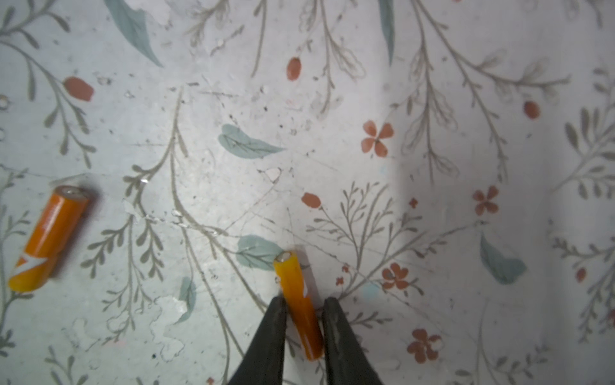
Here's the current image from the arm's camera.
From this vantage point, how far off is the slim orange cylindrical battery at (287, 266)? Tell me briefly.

Close to 0.090 m.

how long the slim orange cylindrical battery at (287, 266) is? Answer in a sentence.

It comes to about 0.047 m.

